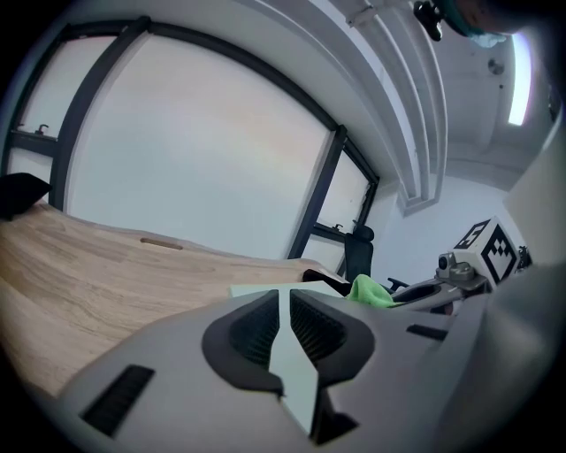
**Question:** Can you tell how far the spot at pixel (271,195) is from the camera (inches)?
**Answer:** 33.8 inches.

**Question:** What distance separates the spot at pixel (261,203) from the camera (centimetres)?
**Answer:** 83.8 centimetres.

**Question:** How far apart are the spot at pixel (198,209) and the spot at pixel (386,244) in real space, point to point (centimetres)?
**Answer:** 194.6 centimetres.

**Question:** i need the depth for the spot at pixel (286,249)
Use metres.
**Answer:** 1.059 metres.

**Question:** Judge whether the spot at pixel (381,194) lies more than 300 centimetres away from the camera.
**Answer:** No.

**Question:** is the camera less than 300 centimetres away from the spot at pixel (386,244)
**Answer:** Yes.

